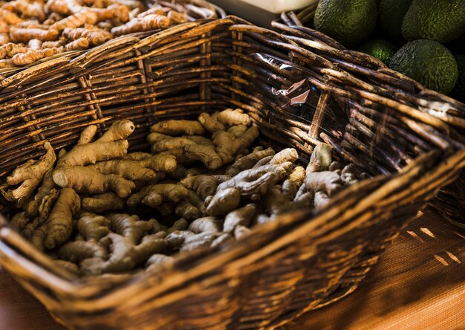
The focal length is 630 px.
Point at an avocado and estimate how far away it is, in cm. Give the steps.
Location: (427, 65)
Endpoints: (397, 51), (457, 77)
Apparent size = √((457 - 397)² + (77 - 51)²) = 65 px
Real size ≈ 8.4 cm
Depth = focal length · real size / apparent size = 630 · 8.4 / 65 = 81.4 cm
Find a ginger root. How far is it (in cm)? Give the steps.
Location: (91, 180)
Endpoints: (53, 174), (134, 188)
Apparent size = √((134 - 53)² + (188 - 174)²) = 82 px
Real size ≈ 11.0 cm
Depth = focal length · real size / apparent size = 630 · 11.0 / 82 = 84.5 cm
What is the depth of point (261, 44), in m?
0.950
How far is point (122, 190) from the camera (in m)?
0.848
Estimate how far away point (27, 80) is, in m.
0.829
